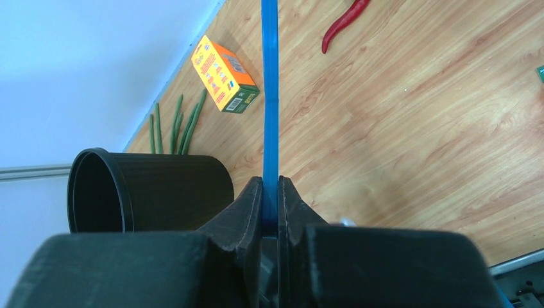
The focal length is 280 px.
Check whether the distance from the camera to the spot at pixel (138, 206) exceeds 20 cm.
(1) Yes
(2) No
(1)

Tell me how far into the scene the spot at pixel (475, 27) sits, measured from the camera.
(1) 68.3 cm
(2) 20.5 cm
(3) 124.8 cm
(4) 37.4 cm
(4)

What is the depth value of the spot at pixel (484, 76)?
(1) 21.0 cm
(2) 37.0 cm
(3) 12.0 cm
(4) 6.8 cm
(2)

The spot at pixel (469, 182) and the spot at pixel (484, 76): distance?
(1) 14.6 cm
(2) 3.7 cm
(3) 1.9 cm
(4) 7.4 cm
(1)

